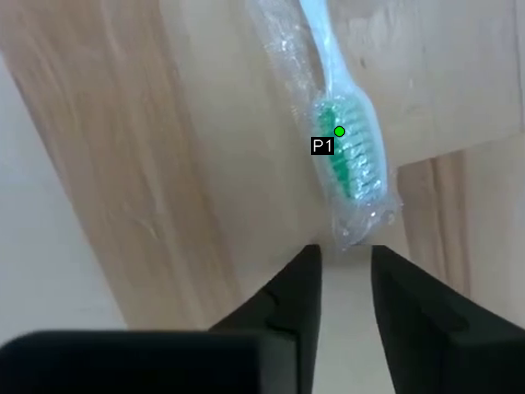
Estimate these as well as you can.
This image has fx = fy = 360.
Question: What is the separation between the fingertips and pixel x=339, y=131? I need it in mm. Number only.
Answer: 39

